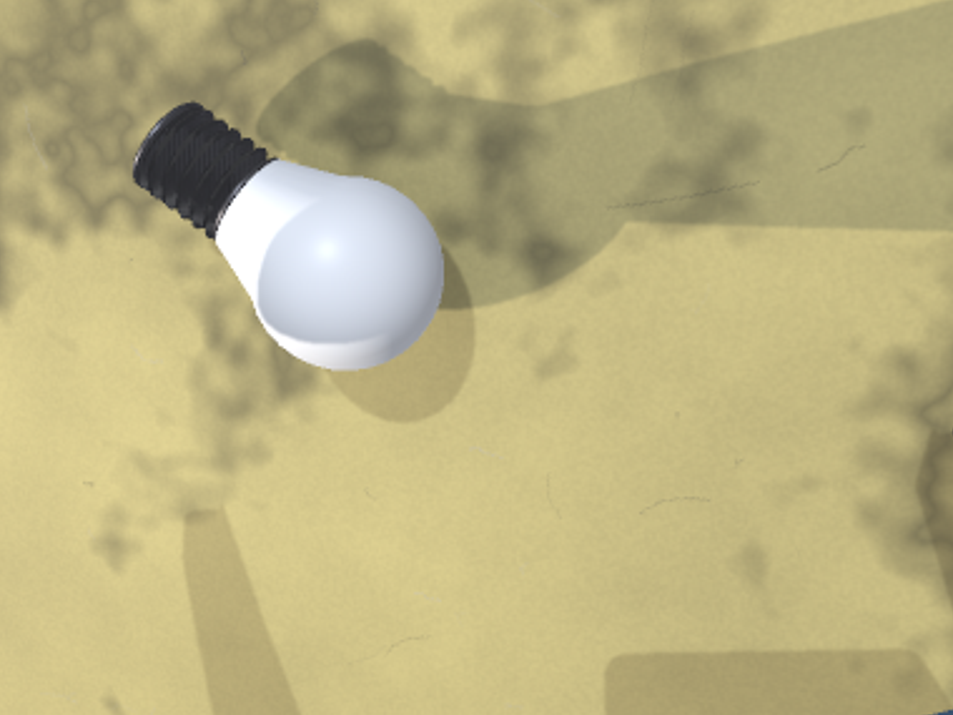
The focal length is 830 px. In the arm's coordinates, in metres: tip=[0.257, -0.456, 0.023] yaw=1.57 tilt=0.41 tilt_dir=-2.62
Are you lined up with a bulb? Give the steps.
Bulb: at (302, 239)
Going straight down, the gripper lands at: (506, 323)
Error right in the picture: about -0.020 m
Error up in the picture: about 0.017 m
Picture right, in the arm's axes = (cos(yaw), sin(yaw)) = (cos(1.57), sin(1.57)) = (0.001, 1.000)
Picture up, in the arm's axes = (-sin(yaw), cos(yaw)) = (-1.000, 0.001)
Move = error right * picture right + error up * picture up = -0.020 * (0.001, 1.000) + 0.017 * (-1.000, 0.001) = (-0.017, -0.020) m
New position = tip + move = (0.257, -0.456) + (-0.017, -0.020) = (0.240, -0.476) m
Distance to move = sqrt((-0.017)^2 + (-0.020)^2) = 0.026 m
Lined up (within 0.02 m)? 0.026 >= 0.02, so no
